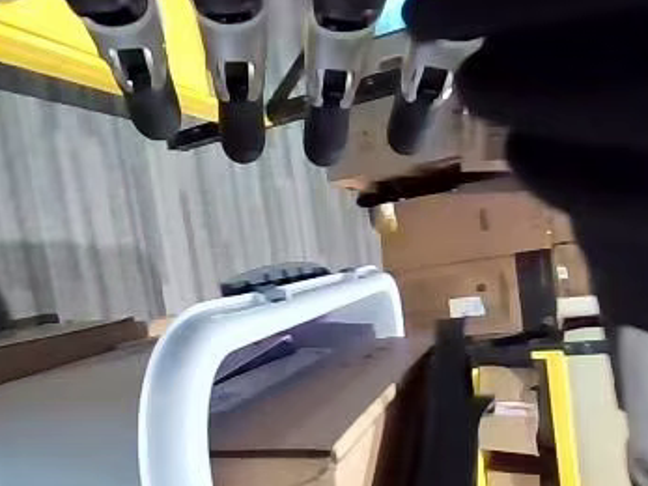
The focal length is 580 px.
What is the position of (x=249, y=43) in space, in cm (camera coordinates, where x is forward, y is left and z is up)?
(14.4, 1.8, 4.7)

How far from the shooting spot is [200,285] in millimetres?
958

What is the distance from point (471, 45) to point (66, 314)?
0.706m

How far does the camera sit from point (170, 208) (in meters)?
0.922

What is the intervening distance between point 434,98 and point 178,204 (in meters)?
0.824

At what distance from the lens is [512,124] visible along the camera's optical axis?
0.282 ft

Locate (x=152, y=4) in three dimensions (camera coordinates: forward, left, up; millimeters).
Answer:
(113, 32, 44)

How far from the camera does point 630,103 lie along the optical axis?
7.0cm

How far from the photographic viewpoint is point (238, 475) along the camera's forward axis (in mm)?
267

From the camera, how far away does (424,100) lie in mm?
158

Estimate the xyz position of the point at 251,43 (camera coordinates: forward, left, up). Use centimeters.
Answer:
(14.4, 1.8, 4.7)

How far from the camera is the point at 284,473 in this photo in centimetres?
26.2

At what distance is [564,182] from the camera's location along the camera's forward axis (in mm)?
87

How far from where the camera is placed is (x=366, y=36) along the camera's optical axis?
0.479ft

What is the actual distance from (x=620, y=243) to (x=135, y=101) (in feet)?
0.367
